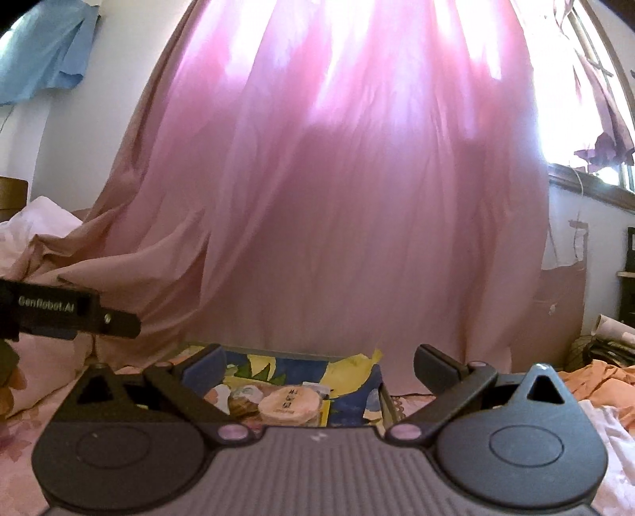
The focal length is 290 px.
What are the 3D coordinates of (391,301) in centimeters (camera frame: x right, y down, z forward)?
(14.0, 5.0, 56.7)

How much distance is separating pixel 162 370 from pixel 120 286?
1.491 ft

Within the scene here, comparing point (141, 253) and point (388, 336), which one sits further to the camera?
point (388, 336)

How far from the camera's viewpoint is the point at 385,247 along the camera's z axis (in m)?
0.550

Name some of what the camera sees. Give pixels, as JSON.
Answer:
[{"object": "orange cloth", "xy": [603, 381]}, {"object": "bright window", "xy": [587, 119]}]

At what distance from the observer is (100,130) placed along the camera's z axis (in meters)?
0.739

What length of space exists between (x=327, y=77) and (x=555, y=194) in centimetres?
69.3

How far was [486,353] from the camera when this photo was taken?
562 millimetres

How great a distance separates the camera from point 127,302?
18.21 inches

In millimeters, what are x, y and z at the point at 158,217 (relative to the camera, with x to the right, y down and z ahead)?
(-344, -126, 552)

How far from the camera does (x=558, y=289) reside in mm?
604

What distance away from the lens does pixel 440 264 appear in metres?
0.582

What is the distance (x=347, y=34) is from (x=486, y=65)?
1.244ft

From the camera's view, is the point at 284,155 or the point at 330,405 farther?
the point at 284,155

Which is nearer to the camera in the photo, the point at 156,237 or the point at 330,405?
the point at 330,405

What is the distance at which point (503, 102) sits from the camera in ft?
1.664

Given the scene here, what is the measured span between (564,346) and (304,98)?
3.159 feet

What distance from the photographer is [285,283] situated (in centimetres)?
58.4
